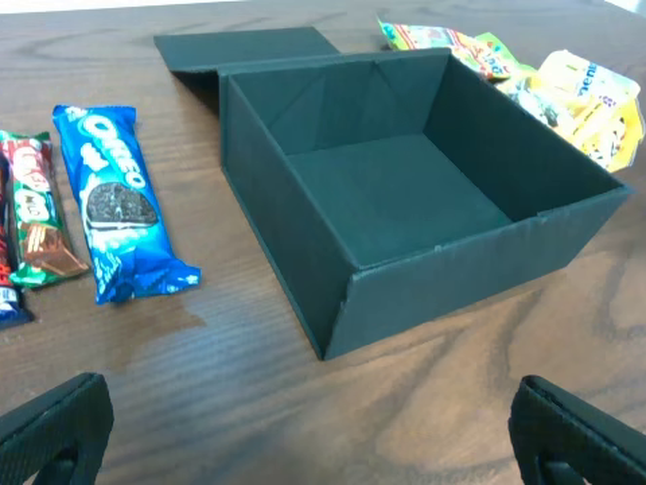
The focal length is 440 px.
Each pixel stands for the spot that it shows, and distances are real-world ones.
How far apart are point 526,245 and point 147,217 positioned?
21.8cm

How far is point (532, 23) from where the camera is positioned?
27.67 inches

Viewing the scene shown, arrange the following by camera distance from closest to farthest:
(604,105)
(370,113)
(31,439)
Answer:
(31,439), (370,113), (604,105)

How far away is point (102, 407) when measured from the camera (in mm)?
92

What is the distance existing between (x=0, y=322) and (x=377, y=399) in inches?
7.99

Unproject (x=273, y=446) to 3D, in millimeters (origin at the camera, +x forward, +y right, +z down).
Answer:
(210, -24, 99)

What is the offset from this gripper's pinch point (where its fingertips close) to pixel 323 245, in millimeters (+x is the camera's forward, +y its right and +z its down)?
(112, 5, -32)

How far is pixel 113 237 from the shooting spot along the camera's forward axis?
22.9cm

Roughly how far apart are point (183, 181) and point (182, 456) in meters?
0.20

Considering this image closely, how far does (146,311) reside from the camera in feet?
0.81

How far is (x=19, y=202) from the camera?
0.25 m

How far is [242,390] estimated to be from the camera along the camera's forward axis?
0.23 meters

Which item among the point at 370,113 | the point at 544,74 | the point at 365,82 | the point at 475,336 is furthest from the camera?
the point at 544,74

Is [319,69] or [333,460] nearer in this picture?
[333,460]

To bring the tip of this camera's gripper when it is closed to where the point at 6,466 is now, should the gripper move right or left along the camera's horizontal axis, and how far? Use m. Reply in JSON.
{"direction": "left", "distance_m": 0.043}

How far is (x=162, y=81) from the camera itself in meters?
0.42

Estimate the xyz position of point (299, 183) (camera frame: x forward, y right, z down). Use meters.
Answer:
(0.217, -0.012, -0.029)

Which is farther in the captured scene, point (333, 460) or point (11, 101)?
point (11, 101)

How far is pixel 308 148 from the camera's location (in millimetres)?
370

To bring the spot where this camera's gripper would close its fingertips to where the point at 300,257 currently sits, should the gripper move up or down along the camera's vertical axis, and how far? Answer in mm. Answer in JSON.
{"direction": "up", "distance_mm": 26}

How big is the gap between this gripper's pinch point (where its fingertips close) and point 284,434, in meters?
0.14

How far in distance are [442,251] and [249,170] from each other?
13.7cm

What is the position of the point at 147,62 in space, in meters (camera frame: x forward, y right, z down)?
(0.441, -0.181, -0.185)

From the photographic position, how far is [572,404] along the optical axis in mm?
78

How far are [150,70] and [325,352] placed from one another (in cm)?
34.8

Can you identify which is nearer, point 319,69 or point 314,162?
point 319,69

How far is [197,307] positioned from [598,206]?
0.24 metres
